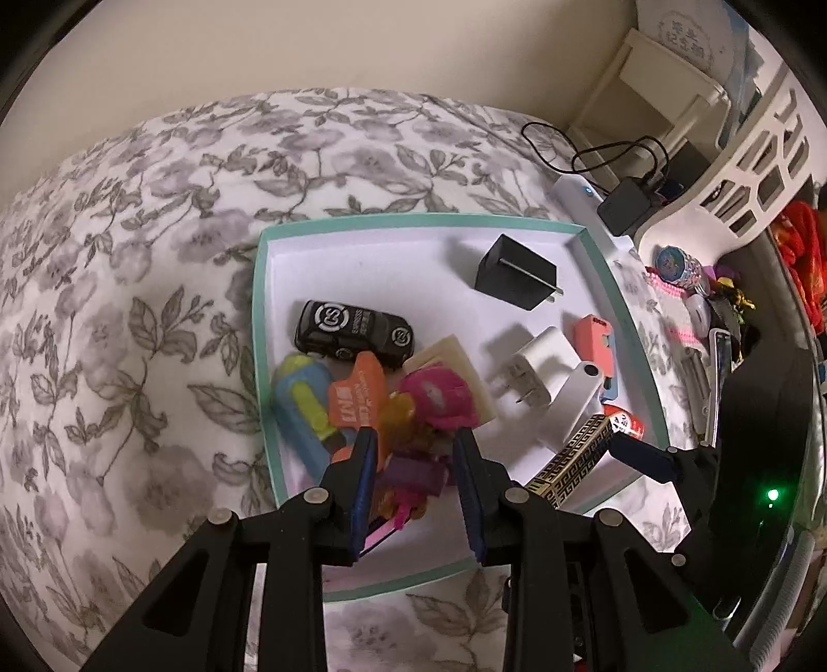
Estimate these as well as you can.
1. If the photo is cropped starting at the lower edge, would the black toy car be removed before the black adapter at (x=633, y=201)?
Yes.
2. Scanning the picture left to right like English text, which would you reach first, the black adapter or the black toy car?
The black toy car.
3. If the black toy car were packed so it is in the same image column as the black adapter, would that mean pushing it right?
Yes.
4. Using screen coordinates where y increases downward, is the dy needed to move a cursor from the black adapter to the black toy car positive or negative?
Positive.
